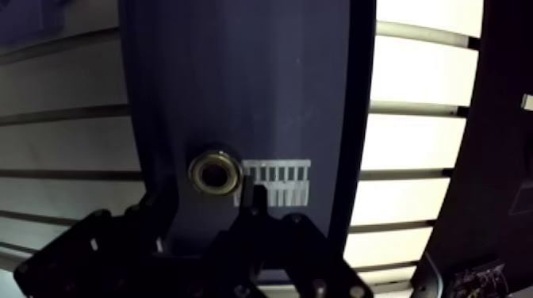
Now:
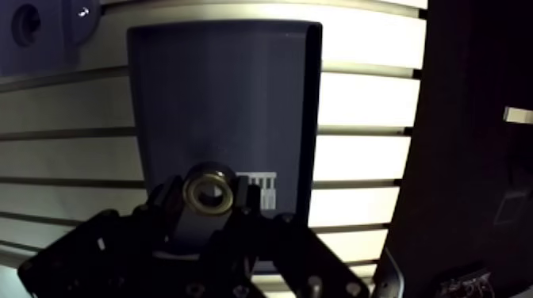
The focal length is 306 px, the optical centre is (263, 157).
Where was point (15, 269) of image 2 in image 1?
[11, 273]
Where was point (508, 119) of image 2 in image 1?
[526, 106]
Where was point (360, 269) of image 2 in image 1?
[397, 272]
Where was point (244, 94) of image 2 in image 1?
[272, 59]
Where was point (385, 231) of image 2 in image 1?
[430, 228]
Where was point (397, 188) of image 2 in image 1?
[447, 179]
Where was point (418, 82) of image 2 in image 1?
[476, 53]
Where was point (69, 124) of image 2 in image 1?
[53, 105]
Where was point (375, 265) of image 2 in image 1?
[414, 267]
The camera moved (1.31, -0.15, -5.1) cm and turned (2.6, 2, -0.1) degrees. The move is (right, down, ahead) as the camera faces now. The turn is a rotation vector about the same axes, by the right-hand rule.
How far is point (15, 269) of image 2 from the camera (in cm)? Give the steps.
In image 1: (11, 273)
Lens distortion: too large to triangulate
Depth ≈ 28.7 cm
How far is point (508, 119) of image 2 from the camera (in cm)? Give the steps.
In image 1: (526, 106)
Lens distortion: too large to triangulate
Depth ≈ 122.5 cm
